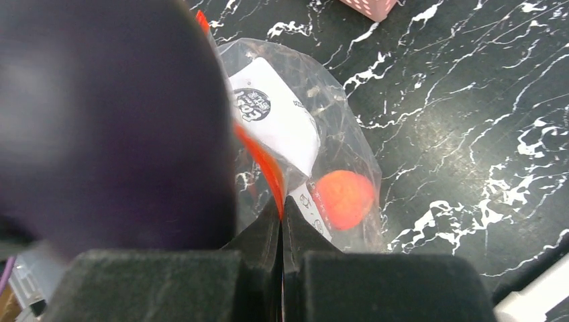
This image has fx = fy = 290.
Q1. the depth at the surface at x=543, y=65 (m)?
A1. 0.309 m.

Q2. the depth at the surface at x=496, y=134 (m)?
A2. 0.326 m.

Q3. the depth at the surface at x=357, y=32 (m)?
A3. 0.375 m.

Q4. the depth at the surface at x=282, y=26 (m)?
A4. 0.411 m.

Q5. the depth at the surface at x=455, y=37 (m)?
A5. 0.336 m.

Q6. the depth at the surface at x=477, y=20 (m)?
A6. 0.328 m.

